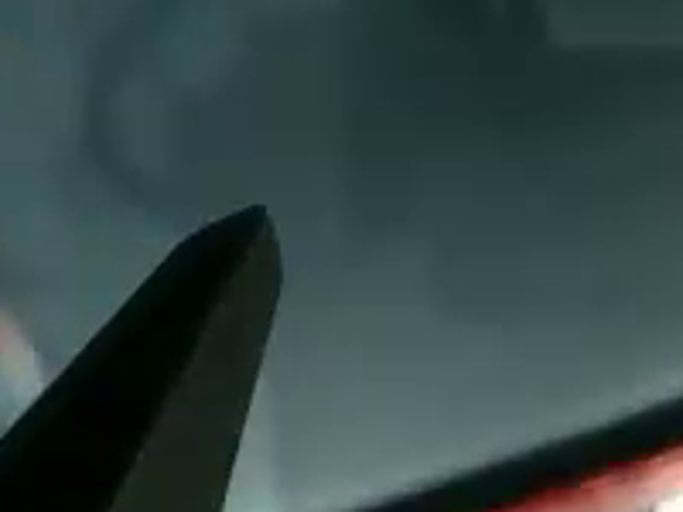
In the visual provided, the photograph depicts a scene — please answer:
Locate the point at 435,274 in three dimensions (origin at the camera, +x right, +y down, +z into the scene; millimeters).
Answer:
(15, 3, 179)

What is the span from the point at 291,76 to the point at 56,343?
0.055 metres

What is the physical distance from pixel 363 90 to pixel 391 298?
3.2 centimetres

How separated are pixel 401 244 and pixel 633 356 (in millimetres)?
41

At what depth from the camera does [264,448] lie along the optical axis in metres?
0.187

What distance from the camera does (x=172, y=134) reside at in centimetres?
18.3

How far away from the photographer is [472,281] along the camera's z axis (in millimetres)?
178

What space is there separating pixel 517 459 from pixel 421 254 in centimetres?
3.7

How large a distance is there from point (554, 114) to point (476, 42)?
0.053ft

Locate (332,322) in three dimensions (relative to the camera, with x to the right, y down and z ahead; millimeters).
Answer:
(0, 11, 182)

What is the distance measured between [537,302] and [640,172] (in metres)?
0.026

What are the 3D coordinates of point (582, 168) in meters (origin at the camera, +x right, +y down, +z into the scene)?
(0.038, -0.014, 0.174)

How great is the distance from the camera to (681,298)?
173mm

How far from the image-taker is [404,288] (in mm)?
180

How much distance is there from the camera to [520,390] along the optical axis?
17.8 cm

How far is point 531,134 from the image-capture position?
0.573 feet

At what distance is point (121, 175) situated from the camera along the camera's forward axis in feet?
0.608

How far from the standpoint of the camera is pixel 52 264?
188 millimetres
